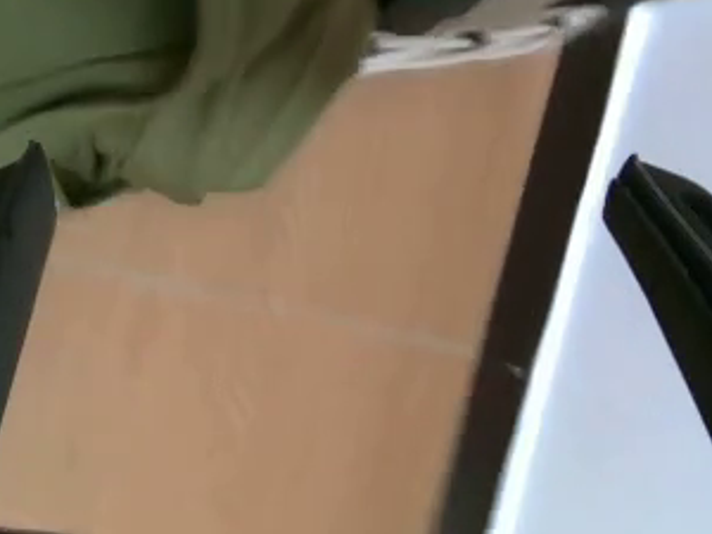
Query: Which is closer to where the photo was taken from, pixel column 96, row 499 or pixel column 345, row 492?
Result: pixel column 96, row 499
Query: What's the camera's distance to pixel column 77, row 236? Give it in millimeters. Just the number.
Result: 677
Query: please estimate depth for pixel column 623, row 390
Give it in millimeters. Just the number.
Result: 828
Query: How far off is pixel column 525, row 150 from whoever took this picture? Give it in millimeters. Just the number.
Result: 885
